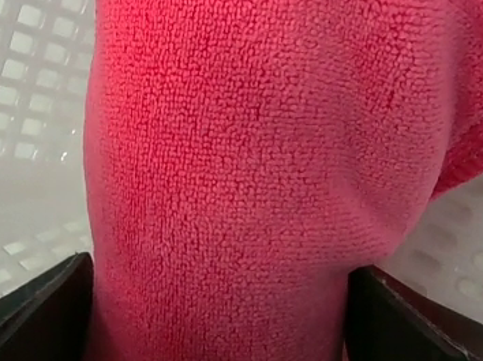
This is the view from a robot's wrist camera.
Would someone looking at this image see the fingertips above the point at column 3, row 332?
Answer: Yes
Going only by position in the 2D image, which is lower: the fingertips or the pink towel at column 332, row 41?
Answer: The fingertips
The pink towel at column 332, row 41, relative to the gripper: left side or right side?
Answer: Right
